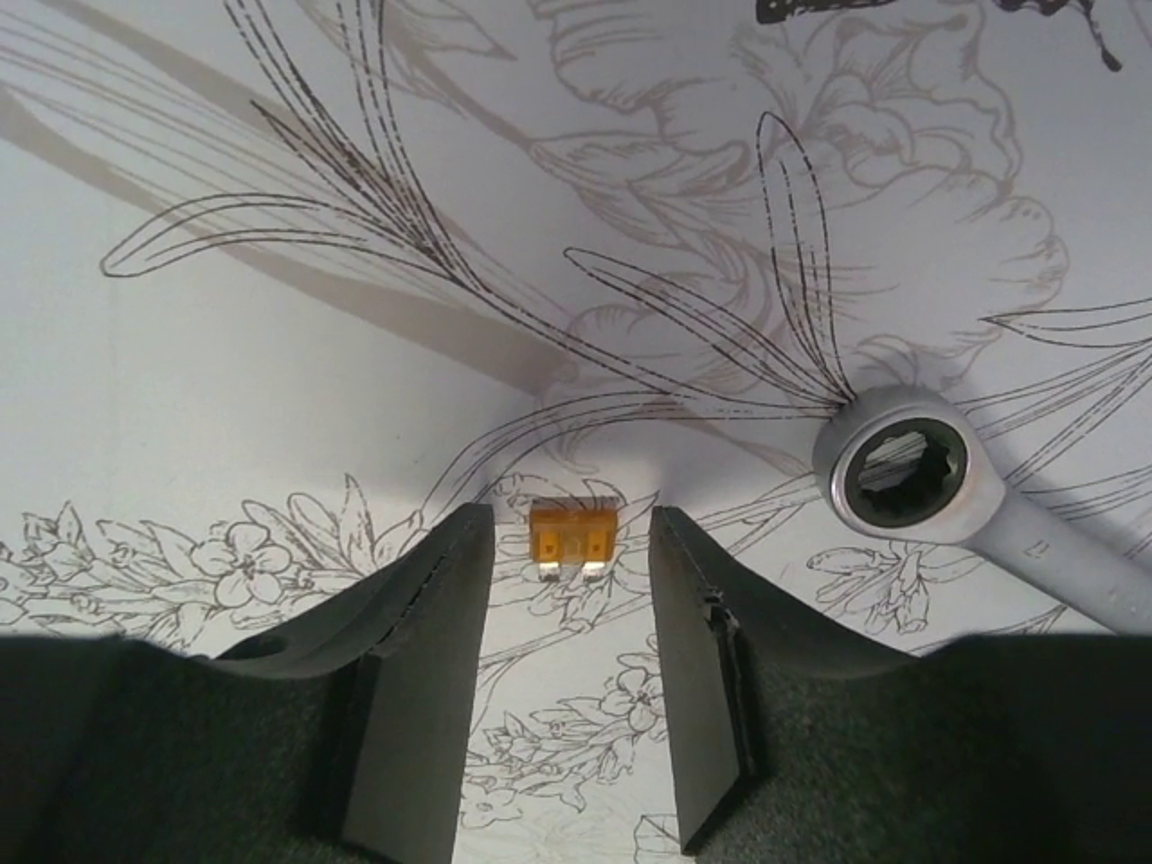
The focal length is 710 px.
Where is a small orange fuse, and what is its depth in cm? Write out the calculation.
Position in the image: (573, 530)
Edges: (531, 537), (614, 537)
Span in pixels = 614 - 531 = 83 px
Physical span ≈ 1.8 cm
Depth = focal length · physical span / span in pixels = 710 · 1.8 / 83 = 15.4 cm
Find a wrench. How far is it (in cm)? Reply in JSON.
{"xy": [949, 499], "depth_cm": 14.9}
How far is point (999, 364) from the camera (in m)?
0.15
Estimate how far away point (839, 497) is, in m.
0.15
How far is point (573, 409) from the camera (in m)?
0.14
